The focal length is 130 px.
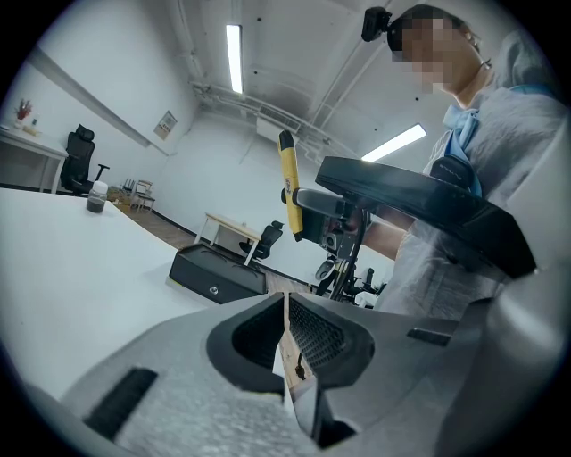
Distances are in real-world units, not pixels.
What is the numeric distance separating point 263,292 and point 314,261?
3.213 metres

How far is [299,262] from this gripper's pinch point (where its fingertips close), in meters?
3.296

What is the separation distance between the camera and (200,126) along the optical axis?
2.667 metres

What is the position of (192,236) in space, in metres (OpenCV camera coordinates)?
(-2.199, 0.220, 2.792)

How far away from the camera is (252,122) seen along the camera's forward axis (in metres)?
2.886

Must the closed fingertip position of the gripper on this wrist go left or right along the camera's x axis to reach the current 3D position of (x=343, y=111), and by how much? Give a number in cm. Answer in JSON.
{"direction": "right", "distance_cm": 113.3}

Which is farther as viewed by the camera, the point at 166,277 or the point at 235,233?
the point at 235,233

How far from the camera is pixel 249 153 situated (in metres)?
2.954

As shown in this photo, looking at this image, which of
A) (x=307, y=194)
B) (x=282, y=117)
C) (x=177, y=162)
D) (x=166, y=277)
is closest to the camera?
(x=307, y=194)

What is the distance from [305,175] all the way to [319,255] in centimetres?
205.8

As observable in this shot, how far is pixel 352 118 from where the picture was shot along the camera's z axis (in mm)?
2115

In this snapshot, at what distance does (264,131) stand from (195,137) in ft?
5.945

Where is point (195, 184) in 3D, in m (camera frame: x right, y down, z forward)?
(-2.154, -1.017, 2.797)

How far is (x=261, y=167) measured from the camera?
9.928 ft

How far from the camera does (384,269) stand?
135.81 inches

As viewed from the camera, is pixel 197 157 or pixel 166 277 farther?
pixel 197 157

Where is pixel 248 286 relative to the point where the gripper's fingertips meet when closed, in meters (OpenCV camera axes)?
(-0.099, 0.092, 0.197)

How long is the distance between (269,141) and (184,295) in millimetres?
3582

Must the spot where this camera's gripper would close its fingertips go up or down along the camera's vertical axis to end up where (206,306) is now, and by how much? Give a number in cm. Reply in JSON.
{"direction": "down", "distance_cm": 13.3}

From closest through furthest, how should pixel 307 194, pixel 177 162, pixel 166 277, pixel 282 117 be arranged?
pixel 307 194 → pixel 166 277 → pixel 282 117 → pixel 177 162

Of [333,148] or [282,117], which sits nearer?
[282,117]

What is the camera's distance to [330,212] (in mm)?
182

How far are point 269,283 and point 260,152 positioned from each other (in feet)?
9.741

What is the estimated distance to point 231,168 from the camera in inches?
114.79

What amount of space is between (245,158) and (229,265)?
10.559 feet

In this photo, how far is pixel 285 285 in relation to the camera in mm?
2731

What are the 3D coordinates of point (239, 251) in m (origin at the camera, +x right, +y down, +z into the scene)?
(-1.075, 0.570, 3.005)
